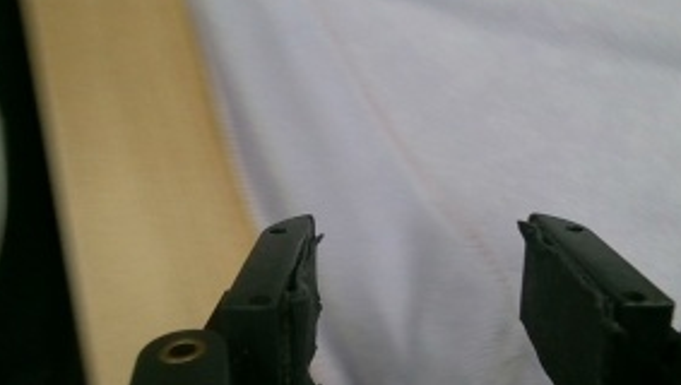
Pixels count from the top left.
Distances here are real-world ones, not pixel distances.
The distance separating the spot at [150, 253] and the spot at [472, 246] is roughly 4.4in.
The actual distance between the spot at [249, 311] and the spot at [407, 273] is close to 4.4in.
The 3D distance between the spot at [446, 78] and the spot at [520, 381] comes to 5.0in.
